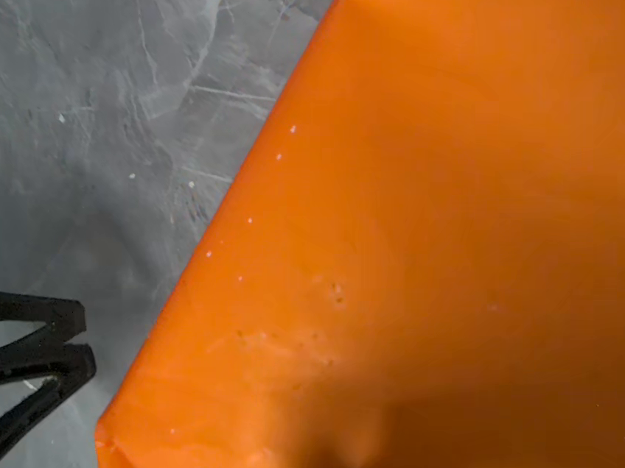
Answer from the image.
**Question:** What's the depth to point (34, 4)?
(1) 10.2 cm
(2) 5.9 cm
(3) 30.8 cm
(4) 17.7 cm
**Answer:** 3

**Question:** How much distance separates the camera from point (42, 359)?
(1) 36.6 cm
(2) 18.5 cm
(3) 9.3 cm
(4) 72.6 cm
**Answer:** 2

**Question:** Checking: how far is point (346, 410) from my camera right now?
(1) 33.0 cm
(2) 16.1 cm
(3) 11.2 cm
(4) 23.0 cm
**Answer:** 3

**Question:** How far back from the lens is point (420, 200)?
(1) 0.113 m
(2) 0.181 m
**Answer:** 1

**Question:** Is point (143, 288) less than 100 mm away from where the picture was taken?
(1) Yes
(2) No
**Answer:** 2

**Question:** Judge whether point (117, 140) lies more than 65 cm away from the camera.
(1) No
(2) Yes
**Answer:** 1

